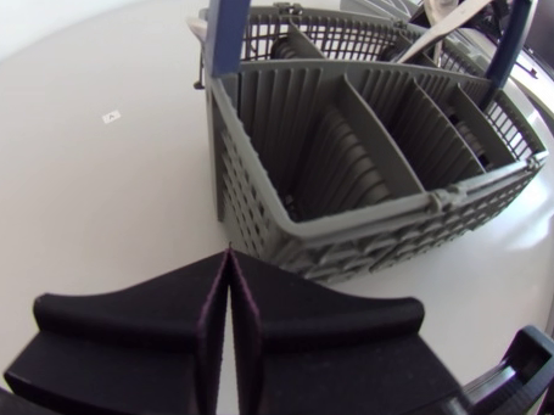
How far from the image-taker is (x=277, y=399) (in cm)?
3.4

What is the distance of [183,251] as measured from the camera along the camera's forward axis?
17.6 centimetres

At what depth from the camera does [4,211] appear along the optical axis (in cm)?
15.5

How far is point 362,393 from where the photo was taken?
0.116ft

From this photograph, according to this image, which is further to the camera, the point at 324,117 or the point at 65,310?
the point at 324,117

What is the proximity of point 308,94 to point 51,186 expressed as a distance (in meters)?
0.22

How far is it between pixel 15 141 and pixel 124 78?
153 mm

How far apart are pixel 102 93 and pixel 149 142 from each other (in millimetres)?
112

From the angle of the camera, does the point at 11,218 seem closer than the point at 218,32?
No

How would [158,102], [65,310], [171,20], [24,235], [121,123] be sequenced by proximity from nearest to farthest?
[65,310] → [24,235] → [121,123] → [158,102] → [171,20]

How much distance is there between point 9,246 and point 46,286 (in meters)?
0.06

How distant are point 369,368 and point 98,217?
0.20 m

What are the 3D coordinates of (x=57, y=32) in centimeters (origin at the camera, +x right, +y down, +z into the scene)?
(-42.0, -34.7, 33.2)

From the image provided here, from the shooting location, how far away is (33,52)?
289 millimetres

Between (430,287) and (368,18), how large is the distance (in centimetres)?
24.0

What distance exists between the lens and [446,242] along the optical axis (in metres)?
0.21

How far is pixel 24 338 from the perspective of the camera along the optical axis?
0.12 metres

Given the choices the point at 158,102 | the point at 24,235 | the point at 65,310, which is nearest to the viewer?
the point at 65,310

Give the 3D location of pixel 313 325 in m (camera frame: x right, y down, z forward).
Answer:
(0.007, 0.020, 0.043)

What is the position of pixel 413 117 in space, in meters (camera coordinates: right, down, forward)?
(0.109, -0.066, 0.190)

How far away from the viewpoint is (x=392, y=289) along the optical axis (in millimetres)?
187

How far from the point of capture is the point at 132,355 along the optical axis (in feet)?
0.12

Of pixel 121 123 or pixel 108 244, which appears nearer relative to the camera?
pixel 108 244
